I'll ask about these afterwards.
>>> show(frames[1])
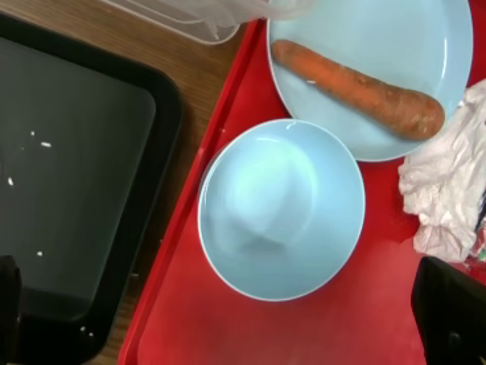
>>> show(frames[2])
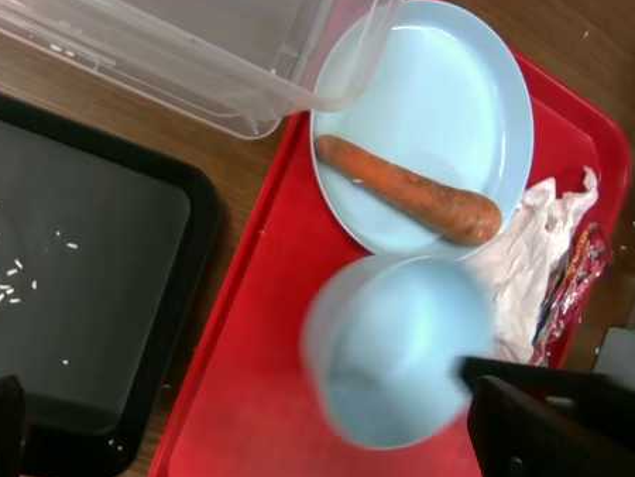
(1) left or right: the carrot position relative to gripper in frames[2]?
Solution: Right.
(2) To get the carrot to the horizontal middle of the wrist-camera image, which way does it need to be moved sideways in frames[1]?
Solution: Left.
